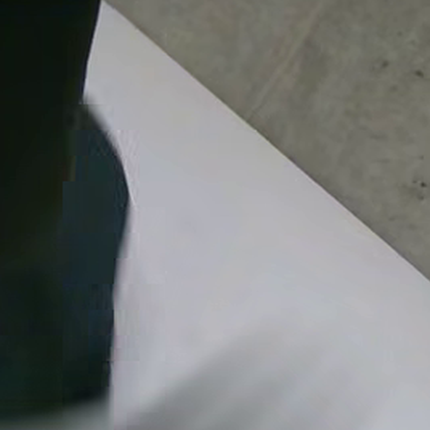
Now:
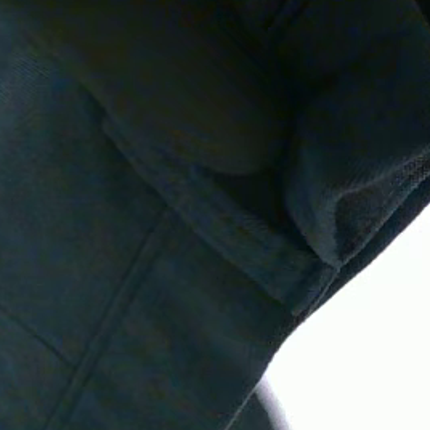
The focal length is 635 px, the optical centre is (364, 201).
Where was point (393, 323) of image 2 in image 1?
[235, 272]
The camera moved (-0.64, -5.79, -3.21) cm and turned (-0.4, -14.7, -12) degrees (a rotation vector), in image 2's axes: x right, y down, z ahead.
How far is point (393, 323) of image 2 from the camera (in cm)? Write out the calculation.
Same point in image 1: (235, 272)
Lens distortion: small
With the camera's turn undone = (235, 272) rotated by (0.4, 14.7, 12) degrees = (387, 255)
Shift in y = 255 − 323 = -68 px
Pixels from centre = 255 − 201 = 54 px
Depth = (focal length × move down − pixels from centre × move ahead) ÷ shift = (635 × (-5.79) − 54 × (-3.21)) ÷ (-68) = (-3676.65 − (-173.34)) ÷ (-68) = -3503.31 ÷ (-68) = 51.5 cm
